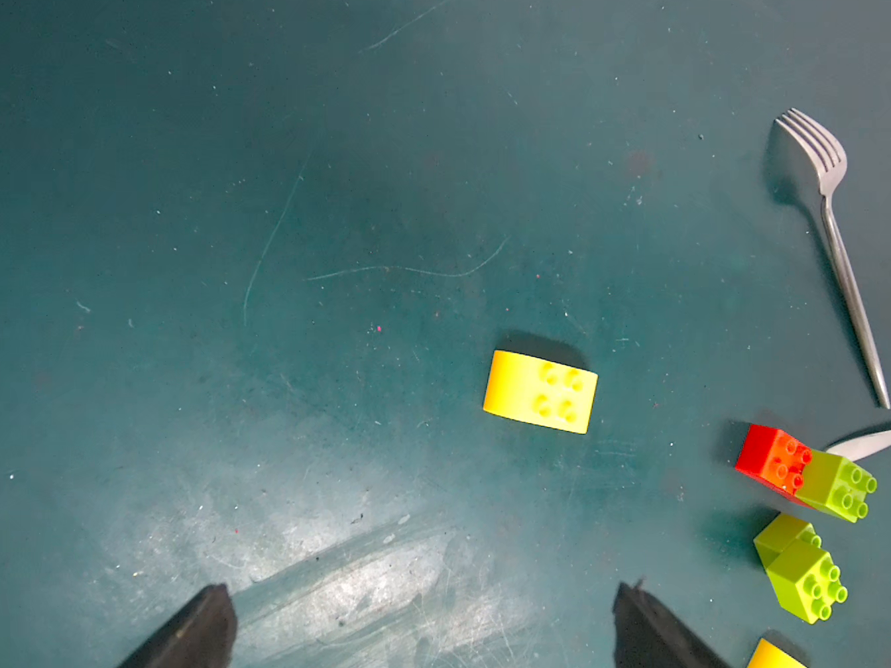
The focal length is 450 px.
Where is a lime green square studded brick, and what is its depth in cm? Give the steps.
Pixel: (838, 486)
Endpoints: (827, 512), (847, 459)
Apparent size = √((847 - 827)² + (512 - 459)²) = 57 px
Physical size ≈ 3.3 cm
Depth = focal length · physical size / apparent size = 450 · 3.3 / 57 = 26.1 cm
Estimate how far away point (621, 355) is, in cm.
26.9
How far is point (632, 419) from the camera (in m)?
0.274
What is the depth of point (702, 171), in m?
0.279
